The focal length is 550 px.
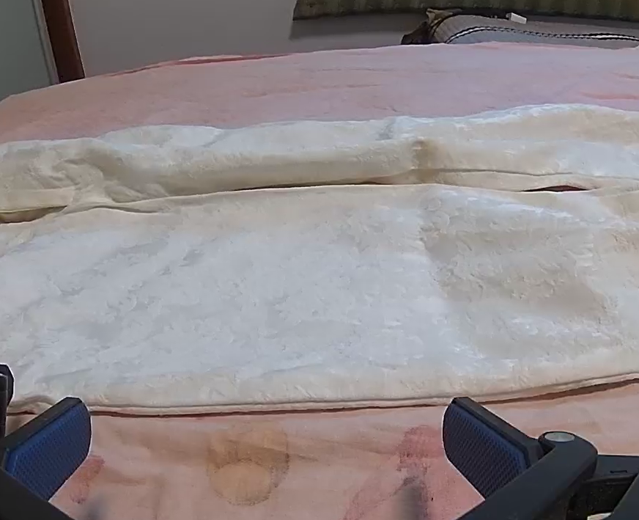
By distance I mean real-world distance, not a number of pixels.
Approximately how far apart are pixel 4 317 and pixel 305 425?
180 mm

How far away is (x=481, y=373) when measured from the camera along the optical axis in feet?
0.638

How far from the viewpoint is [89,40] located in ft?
5.348

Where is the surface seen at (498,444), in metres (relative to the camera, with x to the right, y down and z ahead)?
(0.037, 0.037, 0.103)

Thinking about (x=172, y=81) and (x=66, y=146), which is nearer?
(x=66, y=146)

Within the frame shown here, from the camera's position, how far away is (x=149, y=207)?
13.94 inches

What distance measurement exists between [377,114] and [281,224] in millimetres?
269

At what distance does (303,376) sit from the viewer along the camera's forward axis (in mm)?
202

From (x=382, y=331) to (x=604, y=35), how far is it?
1.280m

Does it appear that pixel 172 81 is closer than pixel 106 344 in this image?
No

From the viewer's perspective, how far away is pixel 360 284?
0.868 ft

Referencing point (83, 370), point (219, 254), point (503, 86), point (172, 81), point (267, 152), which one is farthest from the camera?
point (172, 81)

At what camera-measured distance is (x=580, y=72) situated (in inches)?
24.83

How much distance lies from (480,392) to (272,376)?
78 mm

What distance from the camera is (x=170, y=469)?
0.171 meters

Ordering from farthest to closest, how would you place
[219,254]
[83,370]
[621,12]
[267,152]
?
[621,12] → [267,152] → [219,254] → [83,370]

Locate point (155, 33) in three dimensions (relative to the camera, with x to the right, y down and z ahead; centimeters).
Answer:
(-51.7, -73.8, 159.5)

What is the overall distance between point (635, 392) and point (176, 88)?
2.265ft

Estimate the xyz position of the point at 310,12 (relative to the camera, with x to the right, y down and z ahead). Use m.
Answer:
(-0.017, -0.719, 1.465)

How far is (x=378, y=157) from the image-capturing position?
35.9 centimetres

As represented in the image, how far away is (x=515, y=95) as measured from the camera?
56.1 cm

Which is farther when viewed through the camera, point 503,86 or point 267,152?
point 503,86

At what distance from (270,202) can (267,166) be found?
2.7cm
